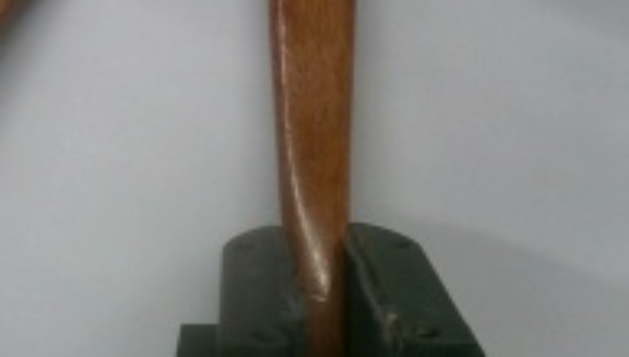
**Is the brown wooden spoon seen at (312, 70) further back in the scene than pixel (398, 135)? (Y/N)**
N

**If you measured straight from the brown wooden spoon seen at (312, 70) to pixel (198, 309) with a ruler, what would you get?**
~43 millimeters

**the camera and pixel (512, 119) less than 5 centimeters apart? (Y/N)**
N

